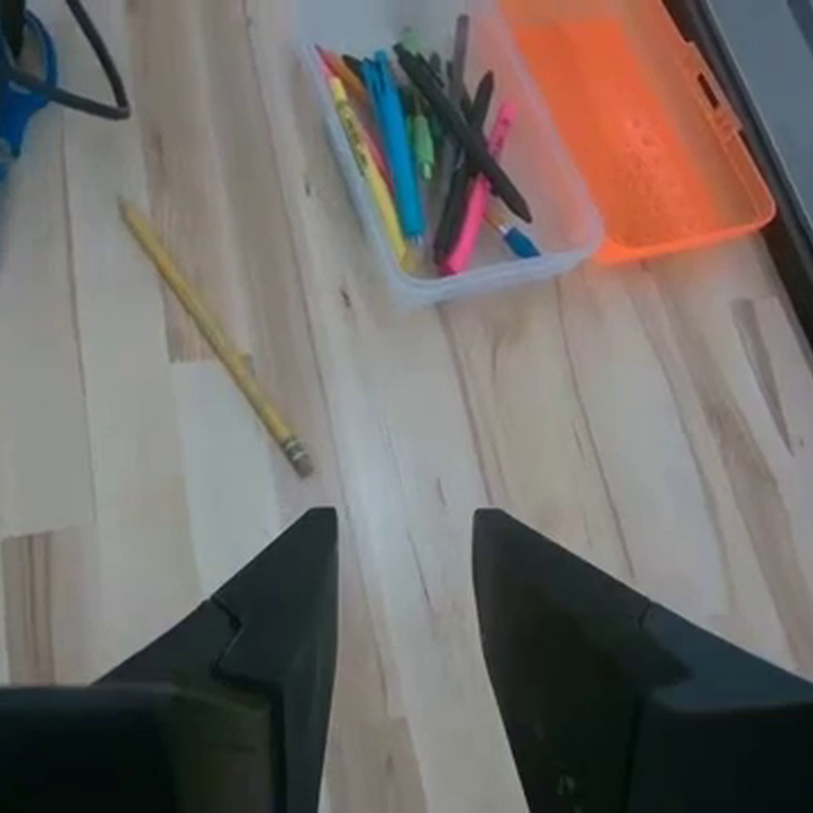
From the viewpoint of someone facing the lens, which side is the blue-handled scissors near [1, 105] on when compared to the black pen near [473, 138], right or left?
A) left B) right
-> B)
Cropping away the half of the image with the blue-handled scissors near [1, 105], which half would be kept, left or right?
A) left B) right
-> B)
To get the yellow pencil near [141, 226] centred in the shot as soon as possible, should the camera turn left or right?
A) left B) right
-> A)
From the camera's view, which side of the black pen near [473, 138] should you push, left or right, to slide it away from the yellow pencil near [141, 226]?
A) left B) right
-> A)
